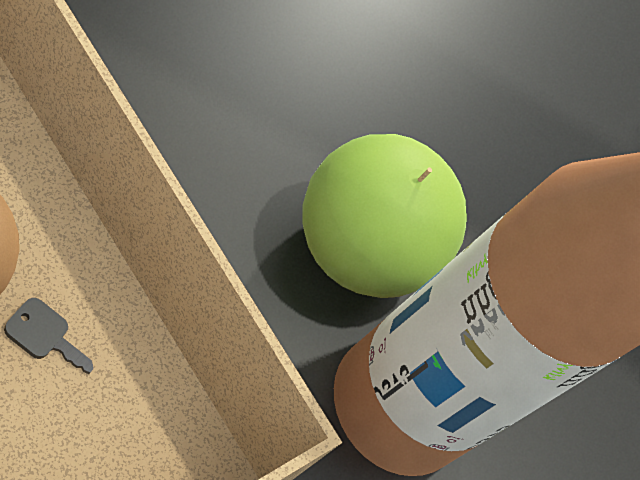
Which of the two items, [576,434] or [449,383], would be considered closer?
[449,383]

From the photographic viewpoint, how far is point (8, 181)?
2.079 ft

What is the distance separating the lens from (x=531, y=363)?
541 millimetres

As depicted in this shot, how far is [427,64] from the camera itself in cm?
78.9

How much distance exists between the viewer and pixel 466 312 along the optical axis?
553mm

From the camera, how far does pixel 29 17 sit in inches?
24.64

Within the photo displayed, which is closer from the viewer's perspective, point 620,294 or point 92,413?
point 620,294

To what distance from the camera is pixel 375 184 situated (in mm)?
637

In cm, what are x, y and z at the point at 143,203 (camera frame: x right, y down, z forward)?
(-8.1, -1.7, 60.8)

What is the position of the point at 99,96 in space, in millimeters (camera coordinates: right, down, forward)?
(-100, -65, 603)

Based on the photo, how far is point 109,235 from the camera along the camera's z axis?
644mm

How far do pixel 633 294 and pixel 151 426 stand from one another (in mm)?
234

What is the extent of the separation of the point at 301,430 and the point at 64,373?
0.11 meters

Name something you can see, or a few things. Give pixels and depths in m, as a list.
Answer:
- key [44,334]: 0.602 m

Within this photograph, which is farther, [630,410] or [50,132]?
[630,410]

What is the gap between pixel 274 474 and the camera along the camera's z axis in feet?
1.78

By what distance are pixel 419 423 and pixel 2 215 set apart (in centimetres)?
20.9

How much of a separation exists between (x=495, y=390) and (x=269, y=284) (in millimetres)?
153
